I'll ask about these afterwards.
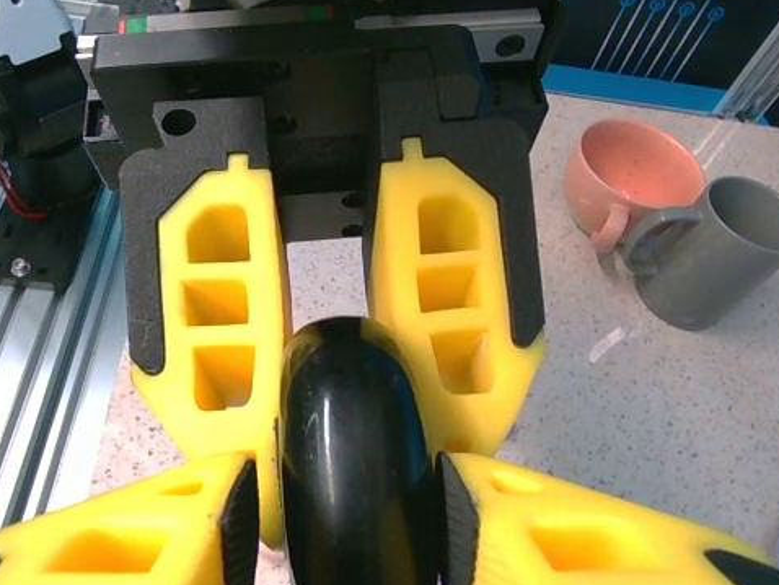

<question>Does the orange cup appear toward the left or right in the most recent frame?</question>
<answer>right</answer>
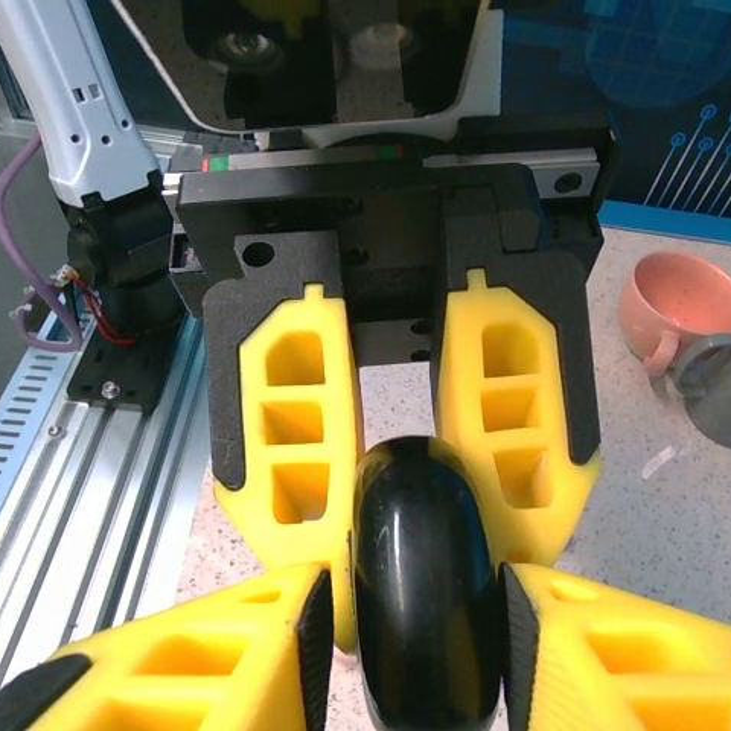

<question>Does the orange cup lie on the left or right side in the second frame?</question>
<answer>right</answer>
